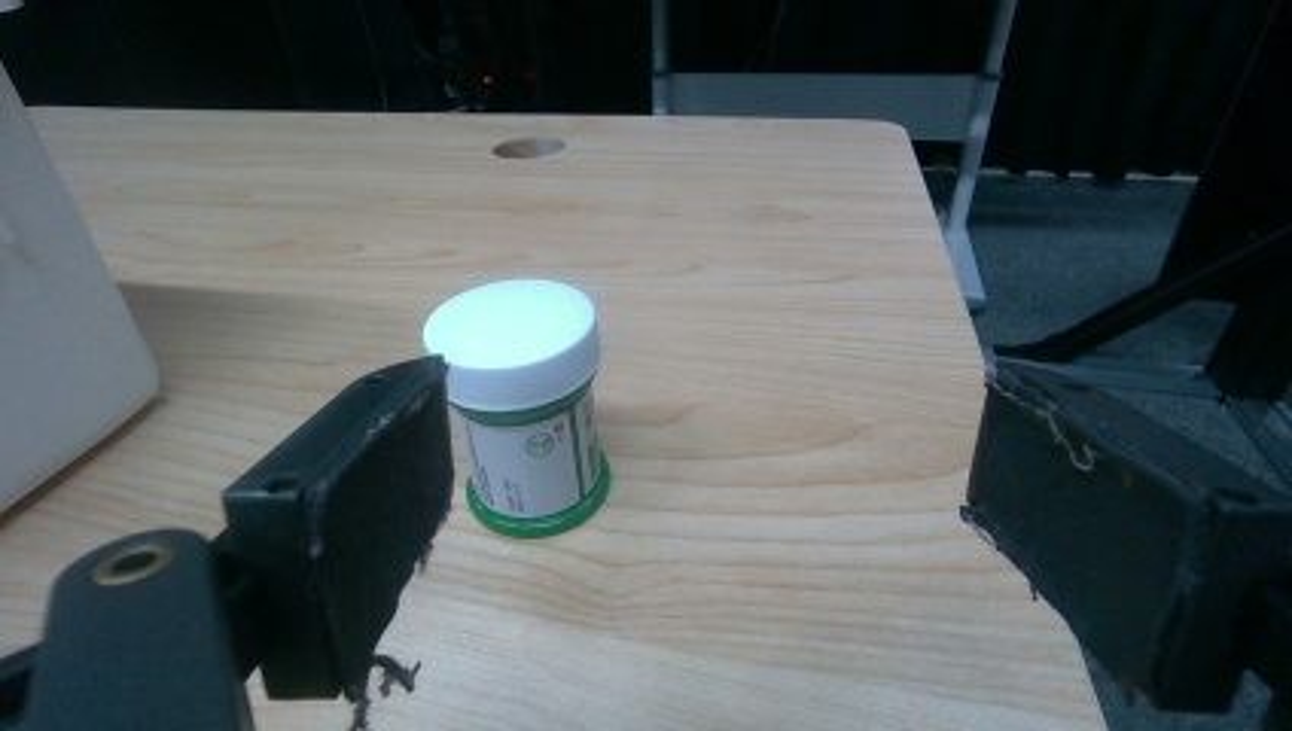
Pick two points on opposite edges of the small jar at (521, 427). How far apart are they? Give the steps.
Physical span ≈ 6.3 cm
Edge pixels: (505, 281), (533, 535)
Span in pixels = √((533 − 505)² + (535 − 281)²) = 256 px
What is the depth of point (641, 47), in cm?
190.2
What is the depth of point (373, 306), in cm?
27.1
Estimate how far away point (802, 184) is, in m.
0.36
